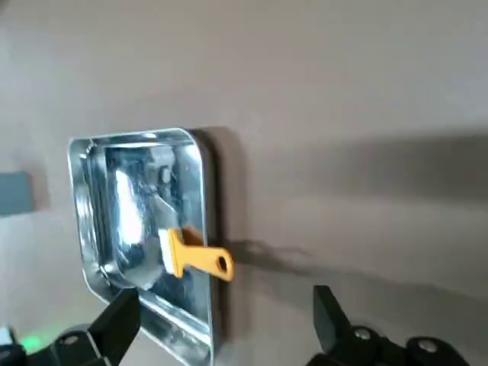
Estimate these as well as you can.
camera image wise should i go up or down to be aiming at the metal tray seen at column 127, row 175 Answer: up
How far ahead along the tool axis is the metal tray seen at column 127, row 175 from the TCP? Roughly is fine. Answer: 177 mm
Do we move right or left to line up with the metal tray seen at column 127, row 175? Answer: left
